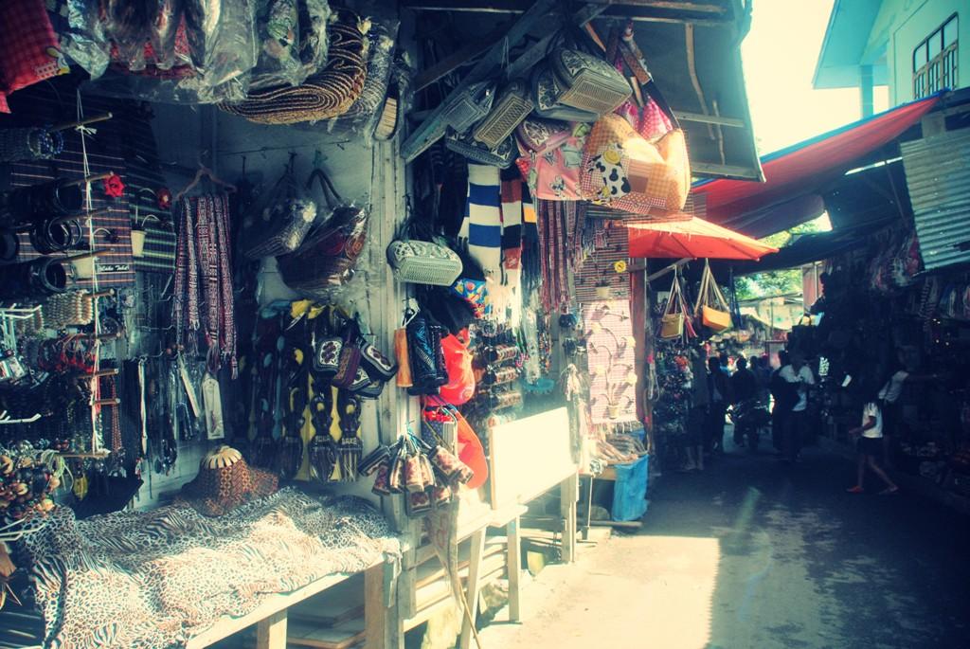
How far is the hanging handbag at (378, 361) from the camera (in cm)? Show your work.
Edges: (361, 343), (395, 375)
True size ~ 28.0 cm
Size in pixels = sqrt((395 - 361)**2 + (375 - 343)**2) = 47 px
Focal length ~ 780 px
Distance = focal length * true size / size in pixels = 780 * 28.0 / 47 = 464.7 cm
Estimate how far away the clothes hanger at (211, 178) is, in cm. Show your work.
Edges: (172, 196), (235, 186)
True size ~ 38.5 cm
Size in pixels = sqrt((235 - 172)**2 + (196 - 186)**2) = 64 px
Distance = focal length * true size / size in pixels = 780 * 38.5 / 64 = 469.2 cm
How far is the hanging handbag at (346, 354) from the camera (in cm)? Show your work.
Edges: (354, 320), (338, 387)
True size ~ 40.4 cm
Size in pixels = sqrt((354 - 338)**2 + (387 - 320)**2) = 69 px
Distance = focal length * true size / size in pixels = 780 * 40.4 / 69 = 456.7 cm
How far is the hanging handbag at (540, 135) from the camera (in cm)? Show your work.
Edges: (515, 130), (569, 138)
True size ~ 35.6 cm
Size in pixels = sqrt((569 - 515)**2 + (138 - 130)**2) = 55 px
Distance = focal length * true size / size in pixels = 780 * 35.6 / 55 = 504.9 cm
